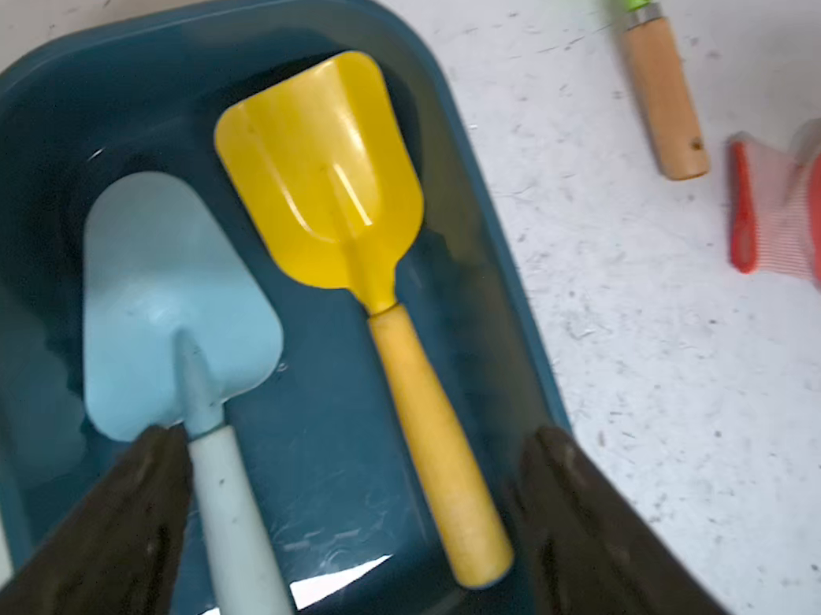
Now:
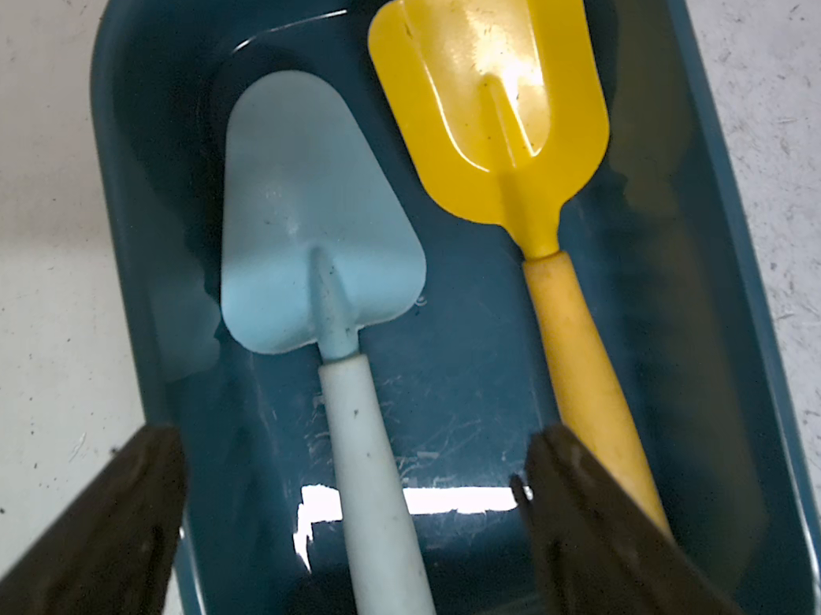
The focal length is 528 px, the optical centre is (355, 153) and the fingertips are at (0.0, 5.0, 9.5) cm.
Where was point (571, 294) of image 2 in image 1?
[408, 341]
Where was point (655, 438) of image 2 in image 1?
[490, 459]
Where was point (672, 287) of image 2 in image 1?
[486, 324]
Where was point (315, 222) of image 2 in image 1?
[177, 306]
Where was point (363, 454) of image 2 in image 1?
[230, 521]
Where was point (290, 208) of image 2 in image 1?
[151, 296]
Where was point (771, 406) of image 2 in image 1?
[553, 409]
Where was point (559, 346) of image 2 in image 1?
[402, 388]
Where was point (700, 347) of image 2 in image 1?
[507, 370]
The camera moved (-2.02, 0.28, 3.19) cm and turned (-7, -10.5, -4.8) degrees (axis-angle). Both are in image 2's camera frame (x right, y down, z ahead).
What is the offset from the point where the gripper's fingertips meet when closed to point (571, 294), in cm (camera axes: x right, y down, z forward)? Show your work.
In image 1: (408, 341)
Lens distortion: small
Without the rotation = (408, 341) rotated by (7, 10.5, 4.8) degrees = (491, 284)
Shift in x = 491 - 571 = -80 px
Pixels from centre = 491 - 355 = 136 px
Depth = (focal length · move right - pixels from centre · move ahead) / shift = (528 · (-2.02) - 136 · 3.19) / (-80) = (-1066.56 - 433.84) / (-80) = -1500.4 / (-80) = 18.8 cm
Right of the camera ≈ 7.7 cm
Down from the camera ≈ 4.7 cm
From the fingertips = (right, down, depth) - fingertips = (7.7, 4.7, 18.8) - (0.0, 5.0, 9.5) = (7.7, -0.3, 9.3) cm
Is that point where the fingertips would close? no
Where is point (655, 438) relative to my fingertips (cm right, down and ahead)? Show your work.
In image 1: (490, 459)
Lens distortion: small
Without the rotation = (490, 459) rotated by (7, 10.5, 4.8) degrees = (563, 407)
Shift in x = 563 - 655 = -92 px
Pixels from centre = 563 - 355 = 208 px
Depth = (focal length · move right - pixels from centre · move ahead) / shift = (528 · (-2.02) - 208 · 3.19) / (-92) = (-1066.56 - 663.52) / (-92) = -1730.08 / (-92) = 18.8 cm
Right of the camera ≈ 10.7 cm
Down from the camera ≈ 9.5 cm
From the fingertips = (right, down, depth) - fingertips = (10.7, 9.5, 18.8) - (0.0, 5.0, 9.5) = (10.7, 4.5, 9.3) cm
Is that point where the fingertips would close? no
